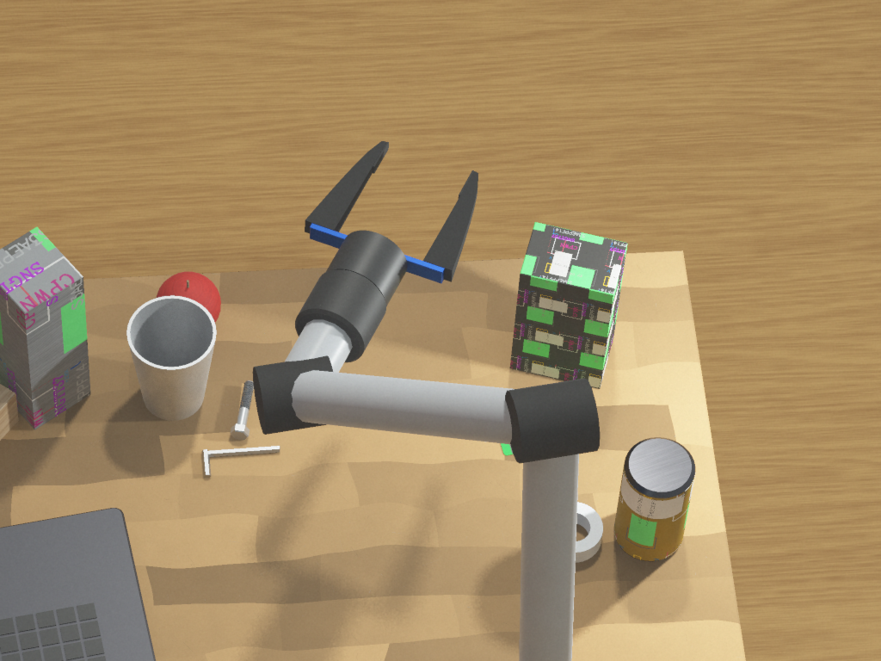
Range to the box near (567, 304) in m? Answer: 3.50 m
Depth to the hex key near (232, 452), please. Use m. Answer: 3.53 m
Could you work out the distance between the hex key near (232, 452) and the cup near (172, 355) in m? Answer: 0.12 m
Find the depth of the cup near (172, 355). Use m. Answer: 3.57 m
